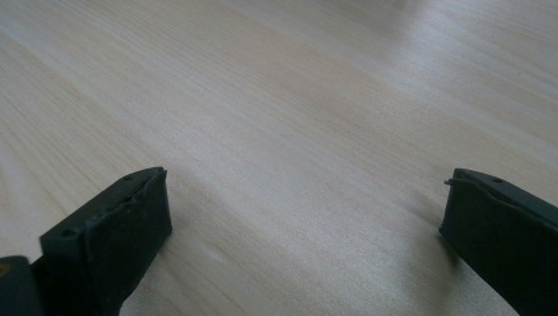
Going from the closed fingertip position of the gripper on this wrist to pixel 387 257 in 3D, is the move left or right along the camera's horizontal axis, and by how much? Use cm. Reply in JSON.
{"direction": "right", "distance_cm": 2.7}

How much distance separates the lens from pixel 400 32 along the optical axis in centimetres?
14.2

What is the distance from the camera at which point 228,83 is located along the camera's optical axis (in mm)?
128

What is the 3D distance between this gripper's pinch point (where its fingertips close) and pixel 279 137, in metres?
0.02

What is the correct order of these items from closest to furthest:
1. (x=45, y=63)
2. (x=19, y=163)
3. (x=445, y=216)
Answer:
1. (x=445, y=216)
2. (x=19, y=163)
3. (x=45, y=63)

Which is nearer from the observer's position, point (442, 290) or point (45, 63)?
point (442, 290)

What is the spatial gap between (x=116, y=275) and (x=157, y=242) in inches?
0.70

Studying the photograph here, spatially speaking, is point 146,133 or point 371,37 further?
point 371,37

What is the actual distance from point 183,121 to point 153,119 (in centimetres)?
1.3

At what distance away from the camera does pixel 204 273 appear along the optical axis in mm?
93

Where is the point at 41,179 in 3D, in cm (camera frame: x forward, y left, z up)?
(10.7, 8.9, -0.8)

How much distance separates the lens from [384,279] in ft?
0.30

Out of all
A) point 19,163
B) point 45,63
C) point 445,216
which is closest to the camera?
point 445,216

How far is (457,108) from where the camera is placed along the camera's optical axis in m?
0.12

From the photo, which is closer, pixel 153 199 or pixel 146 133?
pixel 153 199

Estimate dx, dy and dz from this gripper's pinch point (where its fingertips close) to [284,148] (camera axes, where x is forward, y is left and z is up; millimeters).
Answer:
(1, 6, 10)

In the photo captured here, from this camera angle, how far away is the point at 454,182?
0.08 meters

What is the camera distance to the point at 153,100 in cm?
12.3

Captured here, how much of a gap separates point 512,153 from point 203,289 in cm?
12.6

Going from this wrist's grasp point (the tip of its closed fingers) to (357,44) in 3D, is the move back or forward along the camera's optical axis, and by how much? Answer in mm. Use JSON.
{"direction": "forward", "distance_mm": 26}

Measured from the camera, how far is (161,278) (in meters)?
0.09

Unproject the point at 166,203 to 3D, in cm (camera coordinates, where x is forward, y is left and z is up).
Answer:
(8.2, 3.2, -1.3)

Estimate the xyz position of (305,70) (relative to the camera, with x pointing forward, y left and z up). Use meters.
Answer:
(0.131, -0.013, 0.040)

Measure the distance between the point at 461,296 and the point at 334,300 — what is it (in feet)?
0.13

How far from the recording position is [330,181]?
0.351 ft

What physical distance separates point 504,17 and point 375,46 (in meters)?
0.07

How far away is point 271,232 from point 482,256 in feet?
0.20
